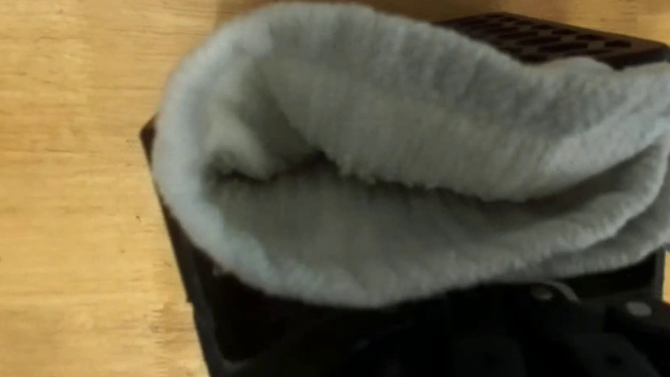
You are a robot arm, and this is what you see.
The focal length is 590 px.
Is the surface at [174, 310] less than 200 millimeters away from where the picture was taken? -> no
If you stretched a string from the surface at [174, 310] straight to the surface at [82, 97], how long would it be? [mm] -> 116 millimeters
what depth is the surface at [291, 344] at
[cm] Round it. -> 11 centimeters
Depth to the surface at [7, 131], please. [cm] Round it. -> 28 centimeters
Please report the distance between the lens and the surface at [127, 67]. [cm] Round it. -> 27 centimeters
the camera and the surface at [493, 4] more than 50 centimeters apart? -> no
